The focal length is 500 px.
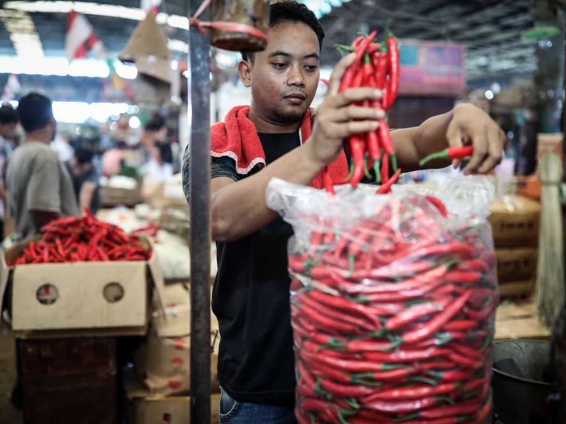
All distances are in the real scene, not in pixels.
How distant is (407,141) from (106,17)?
16.5 metres

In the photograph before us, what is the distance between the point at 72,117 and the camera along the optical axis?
26797mm

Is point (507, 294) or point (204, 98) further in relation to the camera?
point (507, 294)

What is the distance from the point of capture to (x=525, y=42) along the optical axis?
58.3ft

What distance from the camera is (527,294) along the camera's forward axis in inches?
188

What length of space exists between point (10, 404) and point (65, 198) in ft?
6.00

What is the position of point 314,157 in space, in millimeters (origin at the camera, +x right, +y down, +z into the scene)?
(73, -127, 1144)

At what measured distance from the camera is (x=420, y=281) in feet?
3.24

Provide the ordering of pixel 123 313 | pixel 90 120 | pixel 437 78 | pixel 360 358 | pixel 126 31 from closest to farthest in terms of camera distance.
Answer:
pixel 360 358, pixel 123 313, pixel 437 78, pixel 126 31, pixel 90 120

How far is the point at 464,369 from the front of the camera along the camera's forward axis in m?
1.03

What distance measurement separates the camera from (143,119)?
1564 centimetres

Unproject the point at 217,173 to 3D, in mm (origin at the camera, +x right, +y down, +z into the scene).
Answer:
(-201, -119, 1515)

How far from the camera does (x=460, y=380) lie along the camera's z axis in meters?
1.03

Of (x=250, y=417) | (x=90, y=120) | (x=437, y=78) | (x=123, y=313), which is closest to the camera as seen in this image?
(x=250, y=417)

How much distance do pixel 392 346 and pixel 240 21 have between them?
74cm

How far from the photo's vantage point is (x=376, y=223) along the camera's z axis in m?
1.04

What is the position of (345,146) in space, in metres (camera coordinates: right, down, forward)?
(0.15, -0.16, 1.23)

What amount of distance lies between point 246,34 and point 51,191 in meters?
3.75

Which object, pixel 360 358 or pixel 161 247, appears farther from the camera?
pixel 161 247

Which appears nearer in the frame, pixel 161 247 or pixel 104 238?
pixel 104 238

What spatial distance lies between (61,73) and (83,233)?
26.7 m

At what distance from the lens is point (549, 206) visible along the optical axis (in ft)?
4.10

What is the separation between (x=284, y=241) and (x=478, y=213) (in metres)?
0.67
